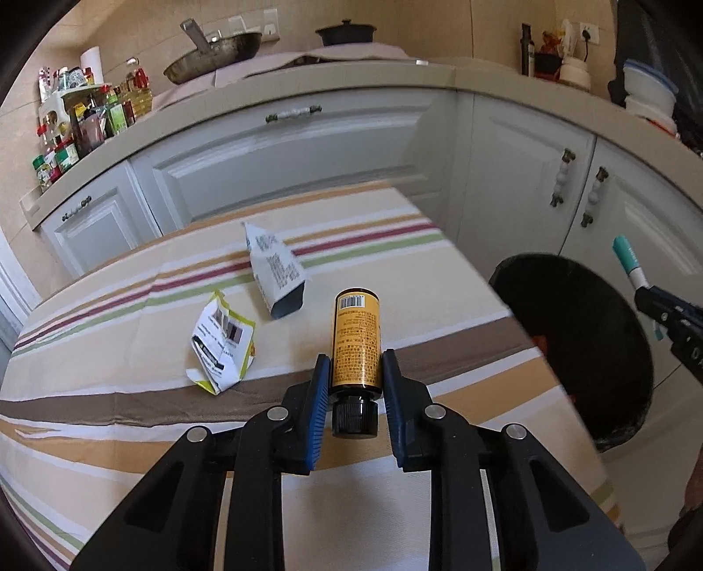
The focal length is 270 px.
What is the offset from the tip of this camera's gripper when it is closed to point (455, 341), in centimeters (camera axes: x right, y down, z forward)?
(6.2, -0.6, 2.6)

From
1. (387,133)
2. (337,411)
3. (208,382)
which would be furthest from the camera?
(387,133)

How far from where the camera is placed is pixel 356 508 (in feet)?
0.316

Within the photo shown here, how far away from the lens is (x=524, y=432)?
2.45 inches

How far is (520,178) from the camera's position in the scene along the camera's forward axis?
0.450 m

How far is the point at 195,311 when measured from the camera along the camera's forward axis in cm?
19.2

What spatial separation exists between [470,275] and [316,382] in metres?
0.151

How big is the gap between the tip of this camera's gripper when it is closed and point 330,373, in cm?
2.1

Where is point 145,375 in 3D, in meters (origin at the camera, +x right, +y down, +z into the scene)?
(-0.156, 0.060, 0.149)

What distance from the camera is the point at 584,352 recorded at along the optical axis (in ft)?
0.965

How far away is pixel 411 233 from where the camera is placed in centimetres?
23.9

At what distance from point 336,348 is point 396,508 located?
83 millimetres

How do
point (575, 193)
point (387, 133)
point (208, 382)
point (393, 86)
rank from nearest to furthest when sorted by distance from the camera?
1. point (208, 382)
2. point (575, 193)
3. point (393, 86)
4. point (387, 133)

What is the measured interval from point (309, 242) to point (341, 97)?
430 millimetres

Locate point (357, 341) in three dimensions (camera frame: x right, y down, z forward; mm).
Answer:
(1, 20, 116)

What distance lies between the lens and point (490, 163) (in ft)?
1.701

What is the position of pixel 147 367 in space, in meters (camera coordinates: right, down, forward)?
(-0.157, 0.055, 0.154)

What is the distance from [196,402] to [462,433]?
5.90 inches

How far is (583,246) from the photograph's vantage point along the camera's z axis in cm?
35.1

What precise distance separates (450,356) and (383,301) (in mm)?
60

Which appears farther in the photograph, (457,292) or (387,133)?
(387,133)

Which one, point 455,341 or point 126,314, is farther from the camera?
point 126,314

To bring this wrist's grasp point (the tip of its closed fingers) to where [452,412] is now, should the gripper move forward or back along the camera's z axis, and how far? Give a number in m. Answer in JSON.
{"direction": "back", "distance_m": 0.054}

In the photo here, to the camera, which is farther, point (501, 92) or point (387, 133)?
point (387, 133)

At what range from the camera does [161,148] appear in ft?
1.298

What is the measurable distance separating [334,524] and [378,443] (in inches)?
1.88

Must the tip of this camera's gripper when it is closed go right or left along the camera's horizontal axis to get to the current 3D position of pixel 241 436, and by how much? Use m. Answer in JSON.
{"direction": "left", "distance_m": 0.033}
